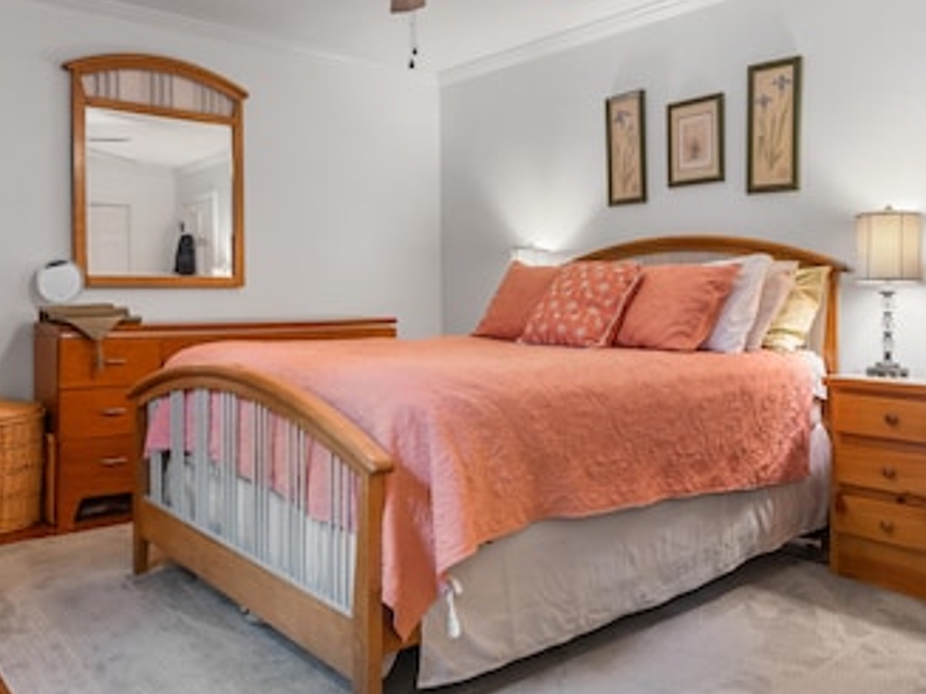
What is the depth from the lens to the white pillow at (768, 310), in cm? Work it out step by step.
Opposite edges: (784, 260), (758, 348)
Physical size across the view ≈ 37.7 cm
Size in the image = √((784 - 758)² + (348 - 260)²) = 92 px
Focal length ≈ 870 px
Depth = focal length × physical size / size in the image = 870 × 37.7 / 92 = 356.5 cm
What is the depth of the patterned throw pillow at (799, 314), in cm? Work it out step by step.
Opposite edges: (814, 267), (782, 351)
Physical size across the view ≈ 36.7 cm
Size in the image = √((814 - 782)² + (351 - 267)²) = 90 px
Depth = focal length × physical size / size in the image = 870 × 36.7 / 90 = 354.8 cm
